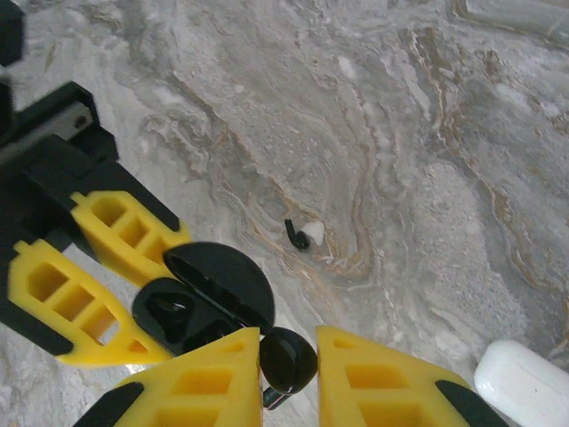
**Which has the larger depth value, the spot at pixel (374, 392) or the spot at pixel (117, 373)?**
The farther one is the spot at pixel (117, 373).

**Nearer to camera: the spot at pixel (424, 265), or the spot at pixel (451, 106)?**
The spot at pixel (424, 265).

**Check which of the spot at pixel (156, 321) and the spot at pixel (334, 67) is farther from the camera.**
The spot at pixel (334, 67) is further.

**Checking: how far is the spot at pixel (374, 392) from the spot at pixel (334, 67)? Use centimetres.**
35.3 cm or so.

